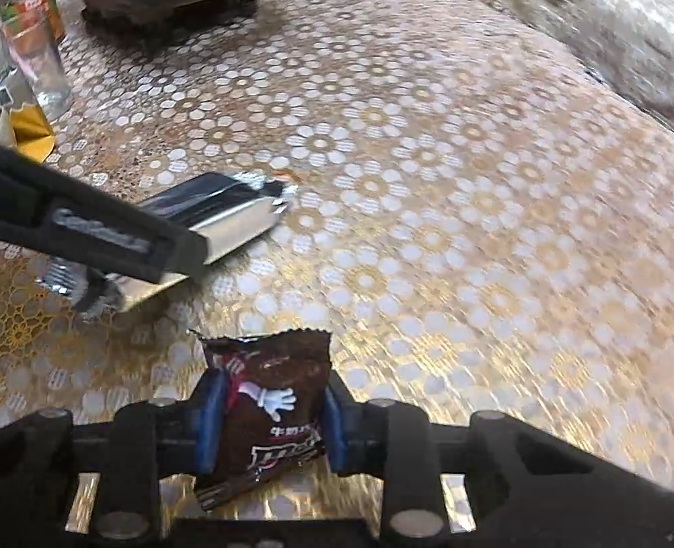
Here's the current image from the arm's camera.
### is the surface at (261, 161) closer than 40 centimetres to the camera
Yes.

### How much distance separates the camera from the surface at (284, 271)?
~24.6 centimetres.

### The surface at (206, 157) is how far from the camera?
~30.0 centimetres.

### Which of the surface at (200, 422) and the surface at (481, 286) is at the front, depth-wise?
The surface at (200, 422).

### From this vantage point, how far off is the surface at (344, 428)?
~10.4 centimetres.

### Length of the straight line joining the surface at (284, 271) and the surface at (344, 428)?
~14.9 centimetres.

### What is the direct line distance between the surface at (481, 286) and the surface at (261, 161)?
~14.9 centimetres.

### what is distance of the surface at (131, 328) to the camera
~22.3 centimetres.

